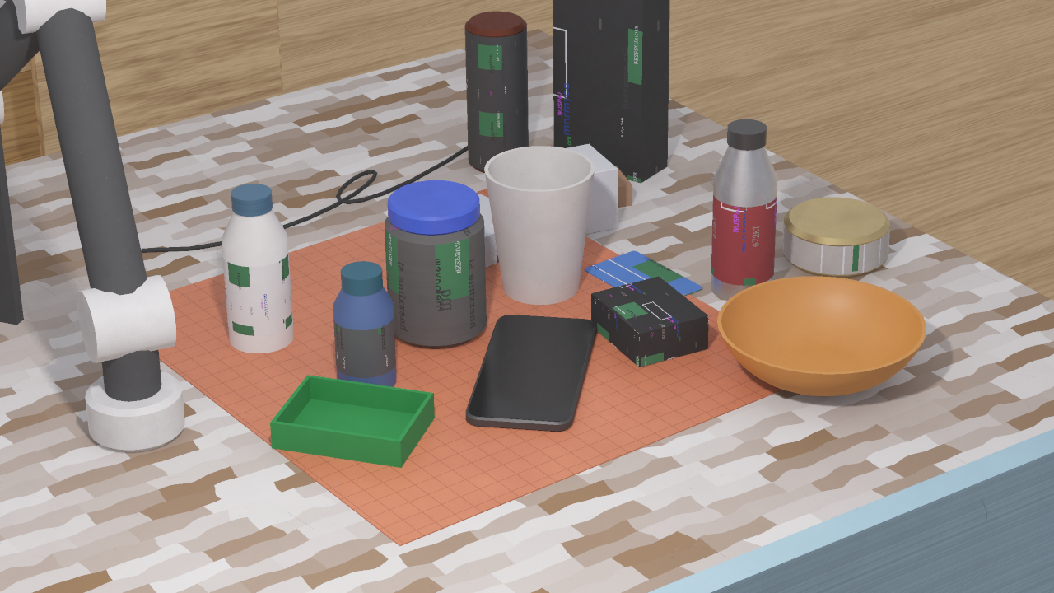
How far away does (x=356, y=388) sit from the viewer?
1766 millimetres

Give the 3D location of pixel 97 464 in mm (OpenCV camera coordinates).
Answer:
(-300, 117, 1713)

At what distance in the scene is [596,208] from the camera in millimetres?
2017

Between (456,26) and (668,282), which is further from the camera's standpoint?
(456,26)

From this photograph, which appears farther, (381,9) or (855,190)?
(381,9)

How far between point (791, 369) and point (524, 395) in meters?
0.193

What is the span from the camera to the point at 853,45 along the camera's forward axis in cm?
457.2

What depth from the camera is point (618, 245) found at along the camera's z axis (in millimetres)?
2009

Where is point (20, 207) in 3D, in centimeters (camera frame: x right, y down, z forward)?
(-43.1, -7.6, 208.8)

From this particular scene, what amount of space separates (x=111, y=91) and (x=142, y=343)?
3.650ft

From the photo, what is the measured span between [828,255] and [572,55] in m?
0.312

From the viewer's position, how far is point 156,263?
198.9cm

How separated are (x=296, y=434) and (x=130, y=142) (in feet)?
1.896

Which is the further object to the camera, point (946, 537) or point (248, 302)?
point (248, 302)

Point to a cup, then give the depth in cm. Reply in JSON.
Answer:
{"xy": [539, 220], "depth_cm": 187.0}

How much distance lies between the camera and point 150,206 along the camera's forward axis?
2.086 m

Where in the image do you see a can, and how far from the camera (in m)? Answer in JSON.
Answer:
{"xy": [496, 85], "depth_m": 2.091}

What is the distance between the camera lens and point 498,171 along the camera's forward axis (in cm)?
191.7

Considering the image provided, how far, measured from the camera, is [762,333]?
184.1 centimetres
